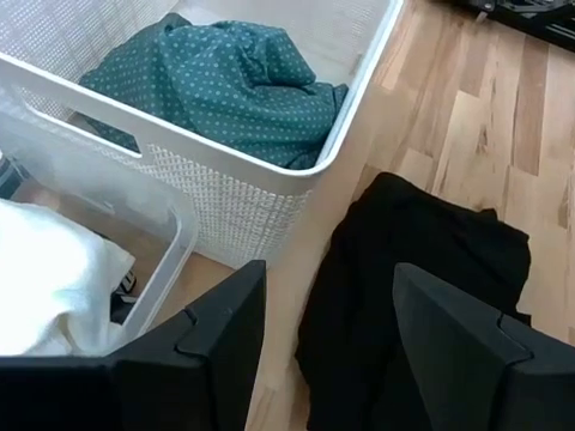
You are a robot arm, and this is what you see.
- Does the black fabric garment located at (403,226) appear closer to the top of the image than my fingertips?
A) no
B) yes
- B) yes
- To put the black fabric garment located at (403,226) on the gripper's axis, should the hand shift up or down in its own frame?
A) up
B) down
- B) down
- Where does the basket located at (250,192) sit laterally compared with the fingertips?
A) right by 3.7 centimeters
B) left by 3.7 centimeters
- B) left by 3.7 centimeters
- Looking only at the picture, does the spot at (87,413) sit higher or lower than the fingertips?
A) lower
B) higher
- A) lower
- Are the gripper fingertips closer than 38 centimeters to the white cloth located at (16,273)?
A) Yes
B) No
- A) Yes
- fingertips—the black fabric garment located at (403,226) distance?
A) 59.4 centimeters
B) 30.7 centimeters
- B) 30.7 centimeters
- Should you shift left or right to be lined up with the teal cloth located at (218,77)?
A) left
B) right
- A) left
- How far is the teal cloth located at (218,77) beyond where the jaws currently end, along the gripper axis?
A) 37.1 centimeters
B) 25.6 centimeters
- B) 25.6 centimeters
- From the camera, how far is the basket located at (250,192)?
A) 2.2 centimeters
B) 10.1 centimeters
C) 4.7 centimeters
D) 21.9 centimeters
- D) 21.9 centimeters
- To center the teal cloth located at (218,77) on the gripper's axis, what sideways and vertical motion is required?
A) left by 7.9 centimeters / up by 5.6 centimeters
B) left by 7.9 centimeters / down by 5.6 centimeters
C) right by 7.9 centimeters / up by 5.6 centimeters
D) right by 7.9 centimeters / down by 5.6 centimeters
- A) left by 7.9 centimeters / up by 5.6 centimeters
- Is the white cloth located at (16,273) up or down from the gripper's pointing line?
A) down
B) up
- A) down
